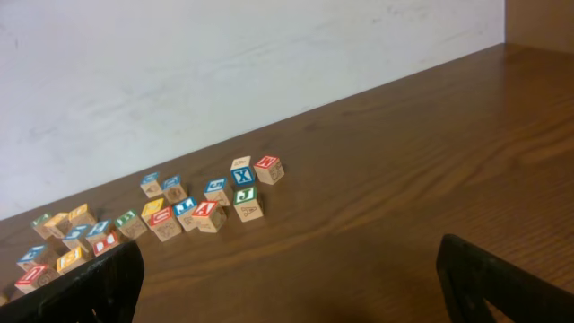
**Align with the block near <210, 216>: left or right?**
Left.

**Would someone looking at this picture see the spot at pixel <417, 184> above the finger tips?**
Yes.

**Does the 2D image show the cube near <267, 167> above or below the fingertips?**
Above.

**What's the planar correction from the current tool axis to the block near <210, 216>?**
9.6 centimetres left, then 14.8 centimetres down.

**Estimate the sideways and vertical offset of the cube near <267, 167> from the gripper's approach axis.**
2.6 centimetres left, then 11.4 centimetres down.

